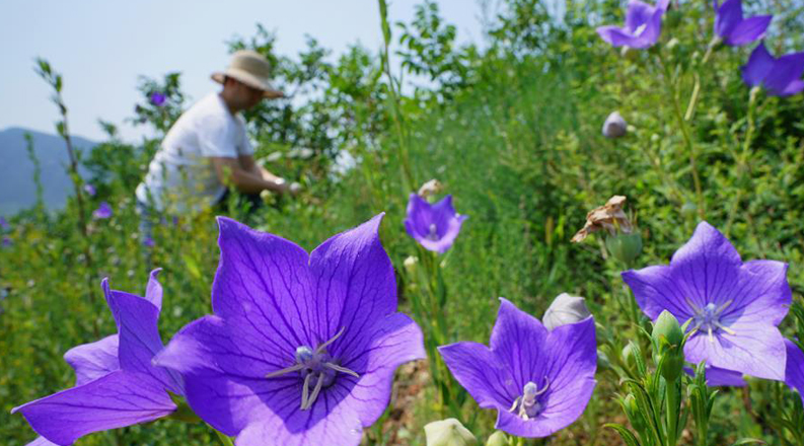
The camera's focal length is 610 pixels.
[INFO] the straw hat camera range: 9.7 feet.
